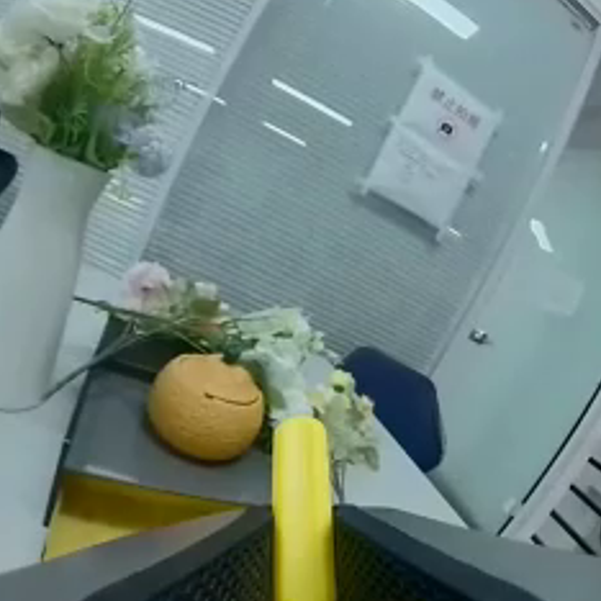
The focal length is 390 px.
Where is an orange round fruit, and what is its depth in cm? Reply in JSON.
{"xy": [204, 399], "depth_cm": 28.2}
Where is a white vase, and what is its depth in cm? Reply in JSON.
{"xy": [21, 309], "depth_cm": 28.7}
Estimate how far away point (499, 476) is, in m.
1.790
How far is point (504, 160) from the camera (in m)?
1.213
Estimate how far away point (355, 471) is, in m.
0.533
